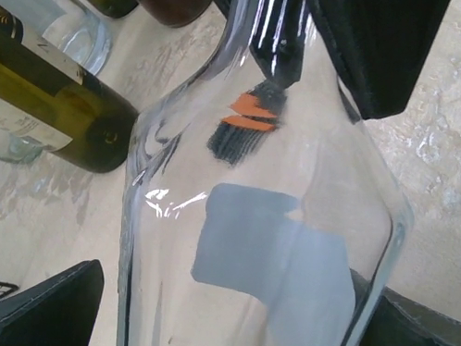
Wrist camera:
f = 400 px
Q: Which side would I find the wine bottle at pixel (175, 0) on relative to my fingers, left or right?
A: left
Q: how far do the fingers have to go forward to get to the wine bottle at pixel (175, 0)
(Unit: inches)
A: 11.1
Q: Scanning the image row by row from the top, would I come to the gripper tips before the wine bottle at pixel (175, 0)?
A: no
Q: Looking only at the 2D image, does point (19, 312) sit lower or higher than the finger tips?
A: lower
